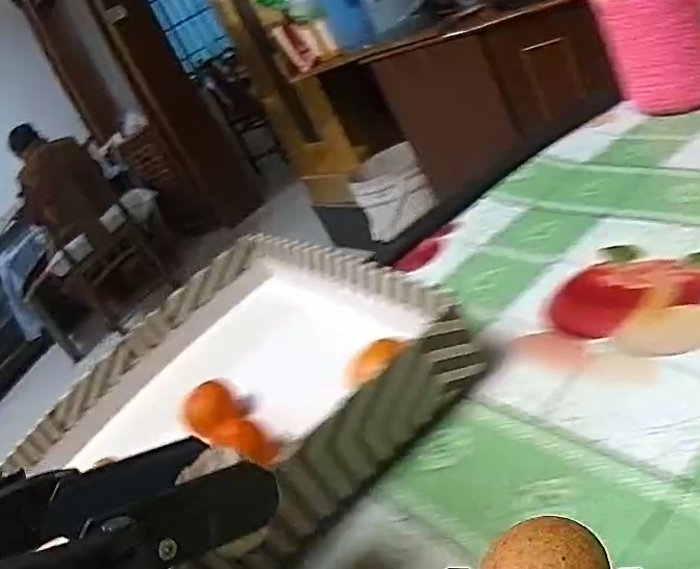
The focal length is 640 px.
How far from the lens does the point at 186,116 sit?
3.64 meters

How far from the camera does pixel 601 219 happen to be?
13.41 inches

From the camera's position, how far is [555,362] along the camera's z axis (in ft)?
0.85

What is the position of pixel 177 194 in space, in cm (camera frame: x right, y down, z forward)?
(-108.8, -58.6, 391.2)

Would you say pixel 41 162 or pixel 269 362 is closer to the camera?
pixel 269 362

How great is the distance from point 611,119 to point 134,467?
1.401 feet

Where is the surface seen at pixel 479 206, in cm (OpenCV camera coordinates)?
(8.3, -5.2, 41.8)

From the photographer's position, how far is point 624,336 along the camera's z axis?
0.25 meters

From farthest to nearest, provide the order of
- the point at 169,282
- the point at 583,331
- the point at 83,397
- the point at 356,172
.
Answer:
the point at 169,282 > the point at 356,172 > the point at 83,397 > the point at 583,331

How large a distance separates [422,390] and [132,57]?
366.2 centimetres

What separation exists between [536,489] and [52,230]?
10.681ft

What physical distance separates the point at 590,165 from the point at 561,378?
21.1cm

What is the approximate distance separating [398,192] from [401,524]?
5.848 feet

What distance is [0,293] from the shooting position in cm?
422.1

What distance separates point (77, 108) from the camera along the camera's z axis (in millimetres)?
4513

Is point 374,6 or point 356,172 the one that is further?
point 356,172

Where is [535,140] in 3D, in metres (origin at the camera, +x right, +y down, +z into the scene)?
(0.134, -0.113, 0.468)

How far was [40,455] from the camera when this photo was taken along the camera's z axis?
0.38 metres

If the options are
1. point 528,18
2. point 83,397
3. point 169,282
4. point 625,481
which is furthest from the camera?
point 169,282

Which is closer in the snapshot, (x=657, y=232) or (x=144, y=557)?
(x=144, y=557)

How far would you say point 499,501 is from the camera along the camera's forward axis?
21.1cm

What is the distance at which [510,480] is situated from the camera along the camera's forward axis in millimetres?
217

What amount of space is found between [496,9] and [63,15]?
4110mm
